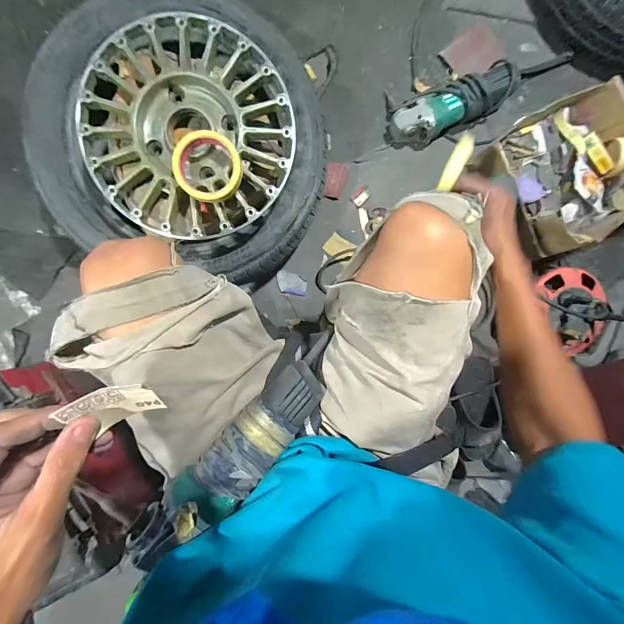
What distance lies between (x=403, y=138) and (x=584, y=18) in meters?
0.43

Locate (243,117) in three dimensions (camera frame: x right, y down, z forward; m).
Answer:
(-0.102, -0.290, 0.443)

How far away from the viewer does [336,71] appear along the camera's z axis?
655 mm

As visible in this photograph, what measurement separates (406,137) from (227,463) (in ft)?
2.32

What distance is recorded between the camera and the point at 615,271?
0.78m

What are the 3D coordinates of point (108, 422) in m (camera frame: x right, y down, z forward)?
(-0.149, 0.080, 0.217)

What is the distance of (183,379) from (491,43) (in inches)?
37.39

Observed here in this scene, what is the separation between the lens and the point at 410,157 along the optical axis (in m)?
0.70

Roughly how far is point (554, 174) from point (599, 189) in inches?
3.91

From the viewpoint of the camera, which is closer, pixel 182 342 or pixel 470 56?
pixel 182 342

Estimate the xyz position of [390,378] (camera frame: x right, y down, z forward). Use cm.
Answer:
(8.5, 7.2, 32.4)

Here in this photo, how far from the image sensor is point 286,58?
507mm

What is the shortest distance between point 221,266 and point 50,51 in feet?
1.41

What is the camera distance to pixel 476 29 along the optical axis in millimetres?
680

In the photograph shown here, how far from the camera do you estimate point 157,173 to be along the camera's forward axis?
438 millimetres

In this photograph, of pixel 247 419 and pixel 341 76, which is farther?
pixel 341 76

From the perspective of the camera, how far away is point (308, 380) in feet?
1.18

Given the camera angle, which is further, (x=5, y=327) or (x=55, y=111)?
(x=5, y=327)

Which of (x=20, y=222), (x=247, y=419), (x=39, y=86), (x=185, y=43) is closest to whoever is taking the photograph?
(x=247, y=419)

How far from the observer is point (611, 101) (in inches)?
25.14

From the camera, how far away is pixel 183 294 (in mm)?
309

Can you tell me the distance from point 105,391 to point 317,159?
1.611 ft

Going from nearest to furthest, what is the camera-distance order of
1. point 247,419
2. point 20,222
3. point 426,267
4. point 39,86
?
1. point 426,267
2. point 247,419
3. point 39,86
4. point 20,222
